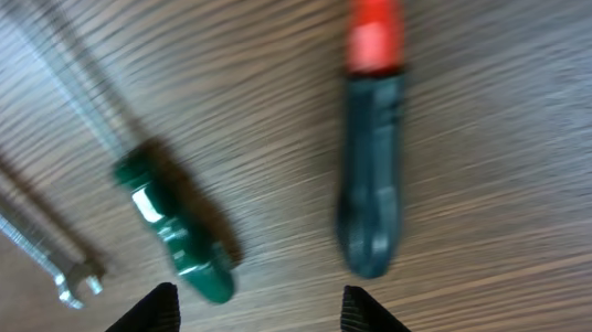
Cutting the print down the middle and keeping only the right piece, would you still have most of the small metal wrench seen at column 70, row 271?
No.
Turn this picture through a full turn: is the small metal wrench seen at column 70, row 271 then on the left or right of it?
Left.
